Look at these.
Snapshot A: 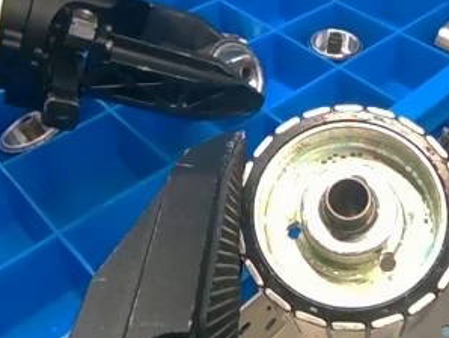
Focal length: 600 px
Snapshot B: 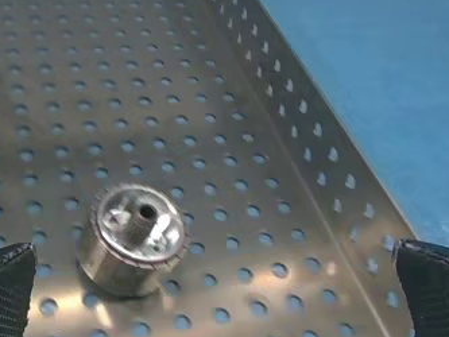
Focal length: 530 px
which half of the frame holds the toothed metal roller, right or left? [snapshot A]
right
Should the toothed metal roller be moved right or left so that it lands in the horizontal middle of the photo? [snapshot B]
right
